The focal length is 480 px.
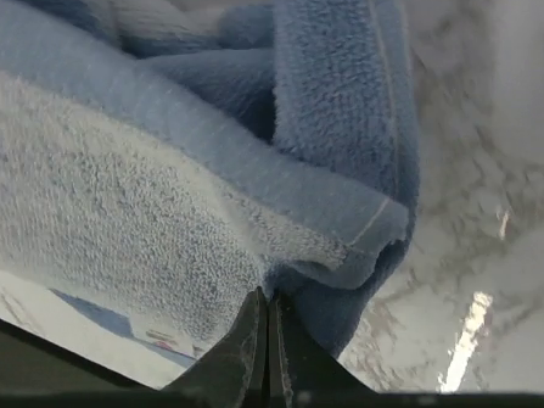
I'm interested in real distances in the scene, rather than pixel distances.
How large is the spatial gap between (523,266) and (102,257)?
0.417 feet

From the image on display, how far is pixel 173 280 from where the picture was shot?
14.5 centimetres

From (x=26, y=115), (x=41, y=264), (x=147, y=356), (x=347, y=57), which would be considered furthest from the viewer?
(x=147, y=356)

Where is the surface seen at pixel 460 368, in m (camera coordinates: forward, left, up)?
(0.167, -0.068, -0.059)

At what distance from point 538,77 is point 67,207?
129mm

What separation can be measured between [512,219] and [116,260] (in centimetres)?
11.7

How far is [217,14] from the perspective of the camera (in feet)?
0.46

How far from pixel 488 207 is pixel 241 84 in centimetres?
7.7

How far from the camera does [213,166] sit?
11.0cm

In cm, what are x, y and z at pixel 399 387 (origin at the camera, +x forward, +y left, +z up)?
(18.6, -5.1, -7.4)

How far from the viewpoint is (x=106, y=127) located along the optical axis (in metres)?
0.12

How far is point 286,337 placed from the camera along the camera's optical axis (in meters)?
0.10

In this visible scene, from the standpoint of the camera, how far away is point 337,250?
107 millimetres

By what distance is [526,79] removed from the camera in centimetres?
11.5

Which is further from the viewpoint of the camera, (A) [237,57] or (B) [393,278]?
(B) [393,278]

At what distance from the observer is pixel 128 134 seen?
4.63 inches

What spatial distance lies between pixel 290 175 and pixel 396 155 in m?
0.02

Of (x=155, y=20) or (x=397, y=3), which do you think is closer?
(x=397, y=3)

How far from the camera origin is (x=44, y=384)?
0.33m

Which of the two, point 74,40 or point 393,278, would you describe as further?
point 393,278

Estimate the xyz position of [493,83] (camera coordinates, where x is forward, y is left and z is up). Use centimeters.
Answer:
(11.9, -5.5, 3.0)

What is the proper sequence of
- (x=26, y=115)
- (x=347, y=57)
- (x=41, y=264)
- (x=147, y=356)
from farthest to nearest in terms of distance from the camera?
(x=147, y=356)
(x=41, y=264)
(x=26, y=115)
(x=347, y=57)

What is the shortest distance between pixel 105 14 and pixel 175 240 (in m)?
0.06
